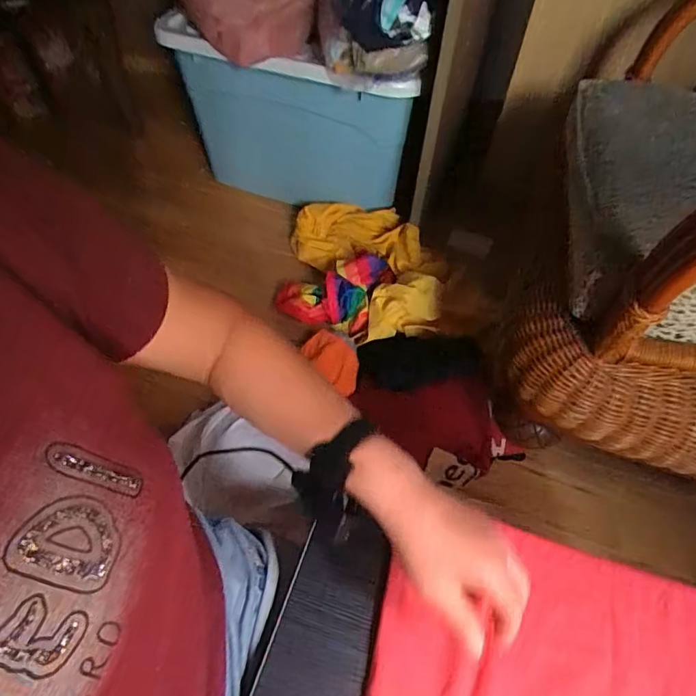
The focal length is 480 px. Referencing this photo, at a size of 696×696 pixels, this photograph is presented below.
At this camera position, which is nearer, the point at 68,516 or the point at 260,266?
the point at 68,516

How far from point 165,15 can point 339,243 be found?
70.2 cm

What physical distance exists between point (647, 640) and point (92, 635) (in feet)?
1.486

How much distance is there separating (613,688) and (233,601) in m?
0.333

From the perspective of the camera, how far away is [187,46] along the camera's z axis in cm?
117.7

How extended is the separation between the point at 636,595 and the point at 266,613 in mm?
346

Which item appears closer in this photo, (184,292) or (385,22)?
(184,292)

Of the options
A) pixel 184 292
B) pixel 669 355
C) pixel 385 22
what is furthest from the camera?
pixel 385 22

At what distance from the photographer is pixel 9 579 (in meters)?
0.196

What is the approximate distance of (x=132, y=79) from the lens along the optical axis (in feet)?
4.663

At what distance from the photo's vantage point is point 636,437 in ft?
2.070

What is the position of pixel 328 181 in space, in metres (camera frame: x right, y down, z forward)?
(-0.054, -0.457, 1.311)

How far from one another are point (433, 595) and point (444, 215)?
0.950 meters

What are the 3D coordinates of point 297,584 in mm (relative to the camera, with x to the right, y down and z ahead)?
(-47, 221, 444)

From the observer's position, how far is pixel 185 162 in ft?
4.722

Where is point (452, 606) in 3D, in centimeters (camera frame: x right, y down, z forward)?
(7.9, 19.7, 36.3)

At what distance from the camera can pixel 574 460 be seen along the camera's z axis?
2.939ft

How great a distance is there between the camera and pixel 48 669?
0.199 m

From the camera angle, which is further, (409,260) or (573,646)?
(409,260)

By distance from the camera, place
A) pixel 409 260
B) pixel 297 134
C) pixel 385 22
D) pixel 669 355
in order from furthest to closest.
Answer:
pixel 297 134 → pixel 409 260 → pixel 385 22 → pixel 669 355

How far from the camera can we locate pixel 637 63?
1.041 meters

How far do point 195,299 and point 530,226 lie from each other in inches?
37.52

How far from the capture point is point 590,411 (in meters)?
0.631
